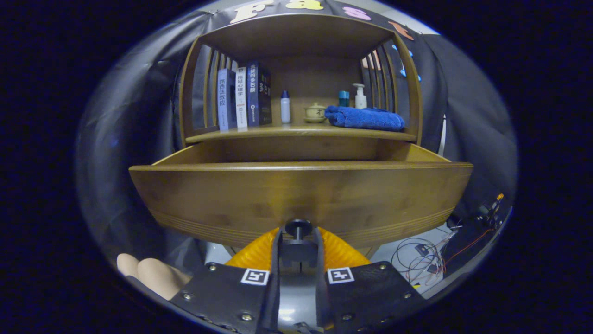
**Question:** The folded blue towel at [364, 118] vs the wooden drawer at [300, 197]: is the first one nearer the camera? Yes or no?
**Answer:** No.

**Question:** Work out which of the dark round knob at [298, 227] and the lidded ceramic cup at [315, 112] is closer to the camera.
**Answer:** The dark round knob, I think.

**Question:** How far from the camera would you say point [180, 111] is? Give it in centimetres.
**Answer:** It's 24.0 centimetres away.

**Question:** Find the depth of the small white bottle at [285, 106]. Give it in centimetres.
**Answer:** 47.0 centimetres from the camera.

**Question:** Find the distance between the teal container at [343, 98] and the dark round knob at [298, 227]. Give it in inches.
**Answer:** Roughly 20.1 inches.

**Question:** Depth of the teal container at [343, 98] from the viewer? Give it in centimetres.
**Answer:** Around 45.9 centimetres.

